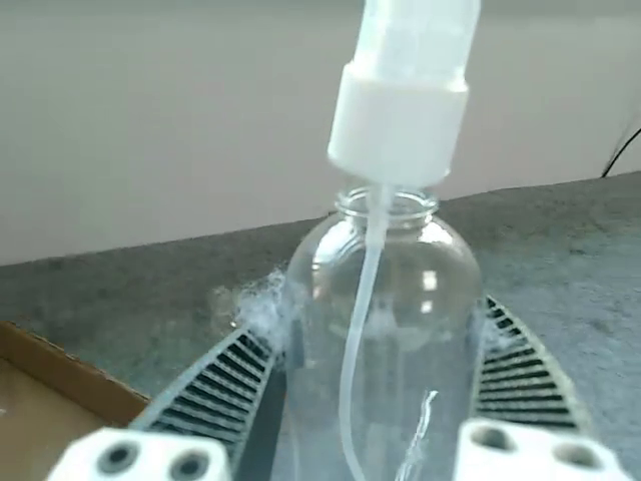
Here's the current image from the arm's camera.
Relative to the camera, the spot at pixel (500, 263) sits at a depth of 44.0cm.
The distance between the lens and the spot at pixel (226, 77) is 36.8cm.
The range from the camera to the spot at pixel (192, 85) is 36.3cm.
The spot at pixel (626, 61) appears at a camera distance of 50.7cm.
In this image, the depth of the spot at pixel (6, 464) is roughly 25.2cm.
